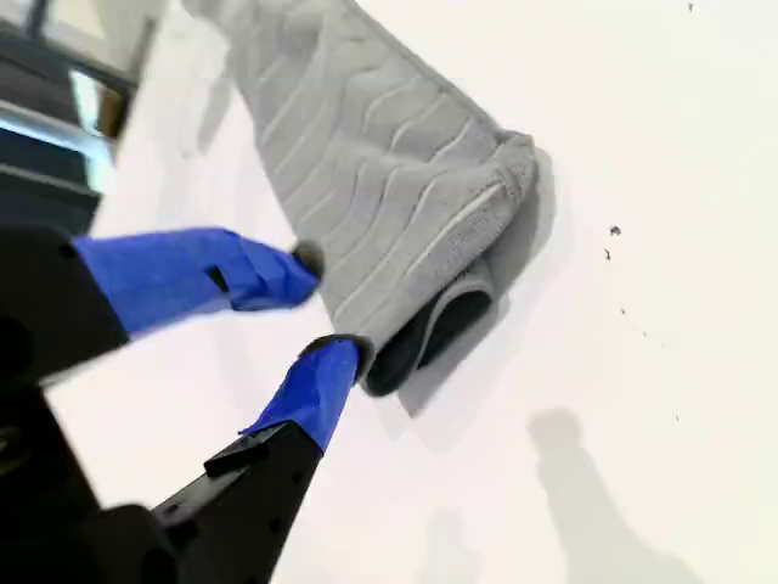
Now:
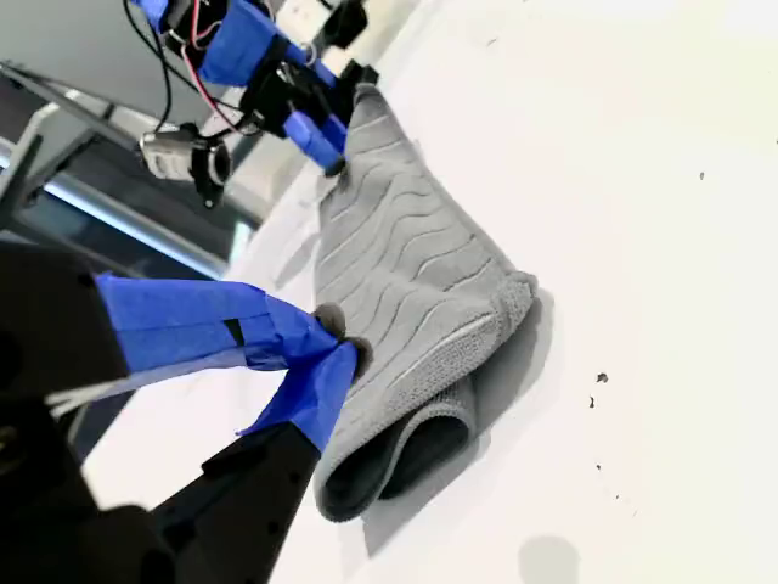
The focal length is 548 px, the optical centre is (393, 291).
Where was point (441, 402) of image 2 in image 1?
[465, 279]
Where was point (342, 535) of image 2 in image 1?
[382, 408]
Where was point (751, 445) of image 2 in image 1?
[768, 273]
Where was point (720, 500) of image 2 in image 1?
[743, 323]
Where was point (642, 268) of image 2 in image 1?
[643, 114]
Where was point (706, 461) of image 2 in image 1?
[727, 292]
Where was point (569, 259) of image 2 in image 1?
[561, 112]
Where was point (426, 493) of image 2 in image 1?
[455, 357]
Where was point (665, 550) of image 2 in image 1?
[698, 371]
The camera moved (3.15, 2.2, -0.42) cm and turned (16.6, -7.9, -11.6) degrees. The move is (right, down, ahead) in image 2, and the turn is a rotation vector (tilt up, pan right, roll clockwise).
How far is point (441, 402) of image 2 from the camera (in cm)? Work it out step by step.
Match in image 1: (465, 279)
Lens distortion: small
Without the rotation = (465, 279) rotated by (-16.6, 7.9, 11.6) degrees = (533, 467)
Parallax in x = 533 − 441 = 92 px
Pixels from centre = 533 − 393 = 140 px
Depth = (focal length × move right − pixels from centre × move ahead) ÷ parallax = (548 × 3.15 − 140 × (-0.42)) ÷ 92 = (1726.2 − (-58.8)) ÷ 92 = 1785 ÷ 92 = 19.4 cm
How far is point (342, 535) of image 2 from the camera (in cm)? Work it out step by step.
Match in image 1: (382, 408)
Lens distortion: small
Without the rotation = (382, 408) rotated by (-16.6, 7.9, 11.6) degrees = (417, 593)
Parallax in x = 417 − 342 = 75 px
Pixels from centre = 417 − 393 = 24 px
Depth = (focal length × move right − pixels from centre × move ahead) ÷ parallax = (548 × 3.15 − 24 × (-0.42)) ÷ 75 = (1726.2 − (-10.08)) ÷ 75 = 1736.28 ÷ 75 = 23.2 cm
